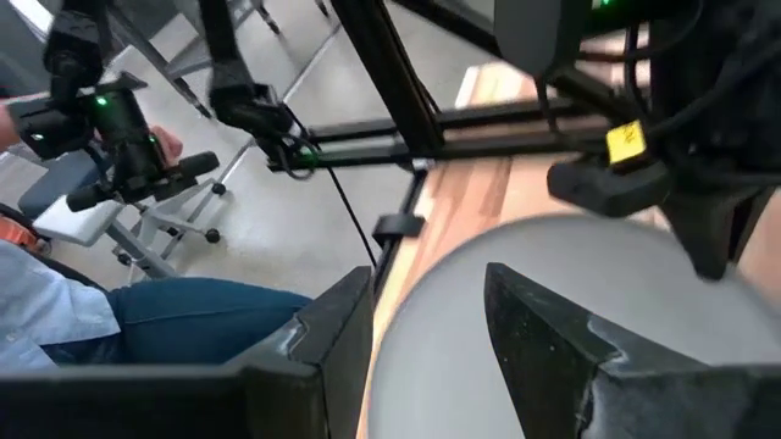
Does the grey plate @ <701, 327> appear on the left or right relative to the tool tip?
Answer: right
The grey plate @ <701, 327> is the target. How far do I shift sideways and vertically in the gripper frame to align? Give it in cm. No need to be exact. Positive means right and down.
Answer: [19, 10]
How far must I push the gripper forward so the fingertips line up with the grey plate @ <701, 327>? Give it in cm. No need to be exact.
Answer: 11
